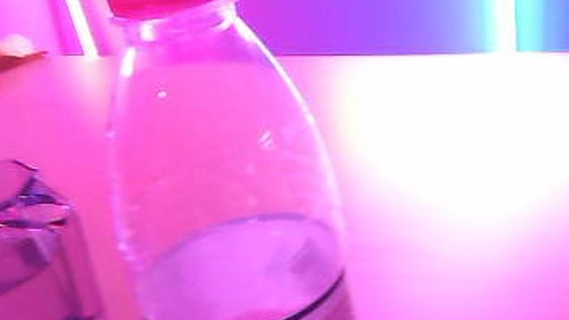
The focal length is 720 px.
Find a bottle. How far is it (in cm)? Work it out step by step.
Position in the image: (223, 185)
Edges: (128, 267), (340, 233)
Apparent size = sqrt((340 - 128)**2 + (267 - 233)**2) = 215 px
True size ~ 6.1 cm
Depth = focal length * true size / apparent size = 720 * 6.1 / 215 = 20.4 cm
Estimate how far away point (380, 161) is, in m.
0.576
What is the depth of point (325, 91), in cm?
74.9
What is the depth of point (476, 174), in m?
0.530
